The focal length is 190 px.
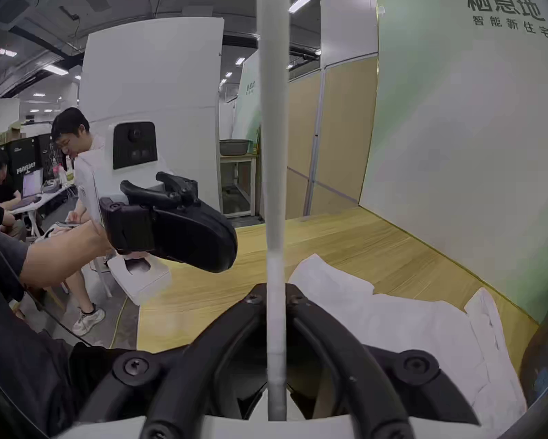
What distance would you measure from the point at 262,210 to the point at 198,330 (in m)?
1.929

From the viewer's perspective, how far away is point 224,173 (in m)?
2.888

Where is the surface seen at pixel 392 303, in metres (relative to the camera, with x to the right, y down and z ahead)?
(0.230, 0.168, 0.314)

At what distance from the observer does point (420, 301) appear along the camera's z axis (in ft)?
1.001

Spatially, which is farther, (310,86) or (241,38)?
(241,38)

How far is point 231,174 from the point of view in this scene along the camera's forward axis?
9.588 ft

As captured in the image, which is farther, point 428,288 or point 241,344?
point 428,288

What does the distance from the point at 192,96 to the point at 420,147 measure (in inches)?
58.15

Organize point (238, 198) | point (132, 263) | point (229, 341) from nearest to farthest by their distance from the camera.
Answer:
point (229, 341) < point (132, 263) < point (238, 198)

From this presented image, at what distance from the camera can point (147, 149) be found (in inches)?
5.42

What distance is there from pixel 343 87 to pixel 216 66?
1.031 meters

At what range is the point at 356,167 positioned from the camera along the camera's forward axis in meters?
0.777

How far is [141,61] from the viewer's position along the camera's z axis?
2.933ft

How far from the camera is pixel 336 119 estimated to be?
831 millimetres

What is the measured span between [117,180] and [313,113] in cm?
111.5

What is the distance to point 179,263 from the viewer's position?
0.431m

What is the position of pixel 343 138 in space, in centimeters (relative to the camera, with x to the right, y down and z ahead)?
(32.7, -37.4, 81.7)

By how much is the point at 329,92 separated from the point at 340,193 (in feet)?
1.762

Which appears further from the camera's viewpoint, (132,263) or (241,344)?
(132,263)

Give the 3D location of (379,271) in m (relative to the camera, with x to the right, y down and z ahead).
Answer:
(0.255, 0.131, 0.422)

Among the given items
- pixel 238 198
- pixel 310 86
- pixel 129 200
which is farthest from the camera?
pixel 238 198

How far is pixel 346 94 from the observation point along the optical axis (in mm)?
734

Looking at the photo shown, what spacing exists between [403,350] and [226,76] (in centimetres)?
589.1
